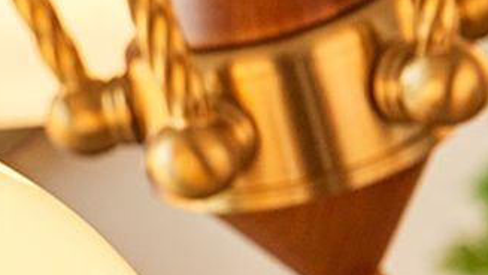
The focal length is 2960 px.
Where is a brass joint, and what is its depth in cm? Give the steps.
Pixel: (287, 118)
Edges: (149, 169), (406, 26)
Size in the image = sqrt((406 - 149)^2 + (169 - 26)^2) = 294 px
Physical size: about 9.1 cm
Distance from the camera = focal length * physical size / size in the image = 2960 * 9.1 / 294 = 91.6 cm
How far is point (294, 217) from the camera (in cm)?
95.2
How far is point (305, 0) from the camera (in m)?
0.92
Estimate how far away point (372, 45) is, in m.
0.91
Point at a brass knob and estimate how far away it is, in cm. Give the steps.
Pixel: (202, 153)
Edges: (151, 178), (254, 127)
Size in the image = sqrt((254 - 151)^2 + (178 - 127)^2) = 115 px
Physical size: about 3.5 cm
Distance from the camera = focal length * physical size / size in the image = 2960 * 3.5 / 115 = 90.1 cm
